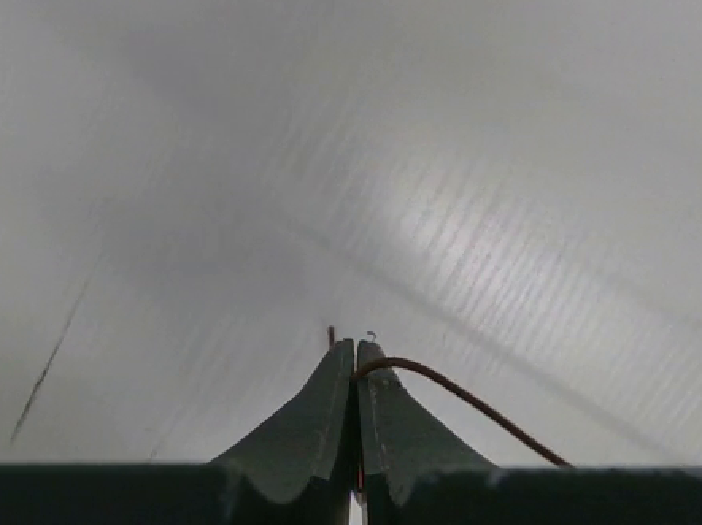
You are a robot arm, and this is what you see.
(1) Can you tell how far the surface at (x=229, y=522) is from the camera? Report lengths in mm. Reply in plain English.
Solution: Around 31 mm.
(2) Compare the surface at (x=123, y=165) with the surface at (x=426, y=430): which one is closer to the camera? Reply in plain English.
Solution: The surface at (x=426, y=430) is the nearer one.
(3) How much is the distance from the surface at (x=3, y=448) to the surface at (x=432, y=292)? Report lengths in mm. Reply in plain English.
Solution: About 146 mm apart.
(4) What depth does the camera see the surface at (x=555, y=457) at? Report lengths in mm. Reply in plain English.
Solution: Maybe 207 mm.
(5) Give the depth of the surface at (x=432, y=292) relative to the camera. Report lengths in mm. Reply in plain English.
Solution: Roughly 195 mm.
(6) What's the z-distance of the surface at (x=3, y=448) from the camera? Report lengths in mm. Reply in plain English.
Solution: 195 mm or so.
